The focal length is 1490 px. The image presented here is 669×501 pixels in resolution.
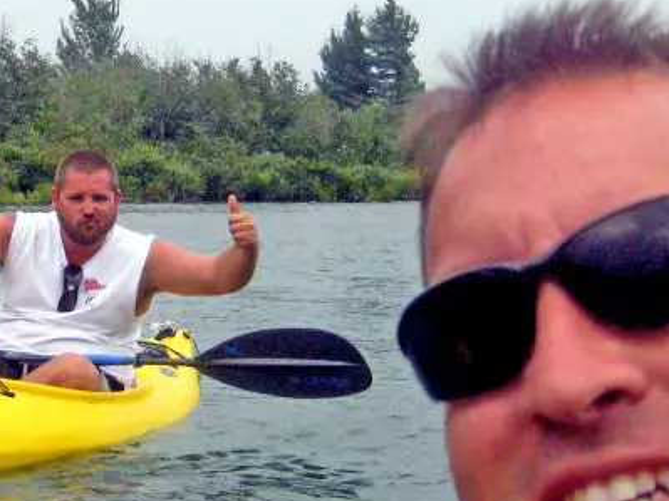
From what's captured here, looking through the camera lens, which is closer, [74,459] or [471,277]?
[471,277]

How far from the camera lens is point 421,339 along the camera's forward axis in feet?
4.68

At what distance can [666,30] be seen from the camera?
1.36 meters

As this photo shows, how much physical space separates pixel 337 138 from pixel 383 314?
1682 inches

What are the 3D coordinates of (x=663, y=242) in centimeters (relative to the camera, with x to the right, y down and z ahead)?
(28, -1, 127)

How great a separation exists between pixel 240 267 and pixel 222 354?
0.51m

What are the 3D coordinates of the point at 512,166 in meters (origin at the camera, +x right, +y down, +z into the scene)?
(0.16, -0.08, 1.38)

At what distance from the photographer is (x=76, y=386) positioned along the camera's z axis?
7620 mm

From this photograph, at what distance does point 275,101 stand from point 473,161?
57.0 meters

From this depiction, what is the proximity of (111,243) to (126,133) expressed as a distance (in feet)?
143

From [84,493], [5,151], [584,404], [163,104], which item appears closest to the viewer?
[584,404]

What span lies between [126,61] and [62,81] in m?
7.90

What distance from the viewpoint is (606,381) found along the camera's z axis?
4.09ft

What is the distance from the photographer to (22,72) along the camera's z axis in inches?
1903

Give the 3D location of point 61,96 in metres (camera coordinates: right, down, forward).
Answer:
(-9.36, -5.28, 50.64)

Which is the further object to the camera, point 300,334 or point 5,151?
point 5,151

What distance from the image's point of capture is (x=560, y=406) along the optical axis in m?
1.26

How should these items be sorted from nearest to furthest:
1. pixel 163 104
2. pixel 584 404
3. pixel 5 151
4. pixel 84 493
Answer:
pixel 584 404, pixel 84 493, pixel 5 151, pixel 163 104

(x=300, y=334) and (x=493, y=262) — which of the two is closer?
(x=493, y=262)

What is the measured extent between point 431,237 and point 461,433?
0.21m

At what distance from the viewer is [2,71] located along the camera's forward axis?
48095 millimetres

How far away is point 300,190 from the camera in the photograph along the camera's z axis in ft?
163

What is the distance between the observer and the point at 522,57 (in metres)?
1.40
